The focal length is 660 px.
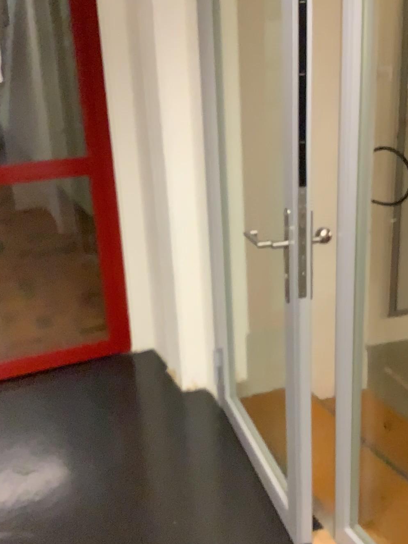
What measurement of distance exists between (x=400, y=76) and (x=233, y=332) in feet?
5.31

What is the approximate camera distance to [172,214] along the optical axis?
293cm

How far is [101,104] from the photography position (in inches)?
127

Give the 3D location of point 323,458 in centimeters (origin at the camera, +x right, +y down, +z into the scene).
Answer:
(41, 64, 230)

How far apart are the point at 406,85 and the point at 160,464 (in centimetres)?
228

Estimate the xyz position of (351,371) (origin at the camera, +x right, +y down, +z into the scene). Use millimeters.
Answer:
(425, 289, 1923)

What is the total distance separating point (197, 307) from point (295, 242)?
118 cm

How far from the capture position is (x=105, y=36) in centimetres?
316

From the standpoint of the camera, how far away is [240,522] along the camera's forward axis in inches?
91.7

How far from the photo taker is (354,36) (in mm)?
1645

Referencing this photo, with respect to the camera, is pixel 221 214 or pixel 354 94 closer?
pixel 354 94

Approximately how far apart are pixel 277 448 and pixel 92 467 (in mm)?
747

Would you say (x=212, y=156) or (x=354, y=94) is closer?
(x=354, y=94)

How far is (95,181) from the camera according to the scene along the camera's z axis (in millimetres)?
3349

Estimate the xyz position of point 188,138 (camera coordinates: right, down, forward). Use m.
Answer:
(-0.07, -0.55, 2.73)

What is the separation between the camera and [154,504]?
244 cm

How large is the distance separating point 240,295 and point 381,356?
1406 millimetres

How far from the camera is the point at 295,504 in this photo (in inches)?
84.5

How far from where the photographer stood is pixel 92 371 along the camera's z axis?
11.4 feet

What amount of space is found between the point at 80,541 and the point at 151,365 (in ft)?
4.33
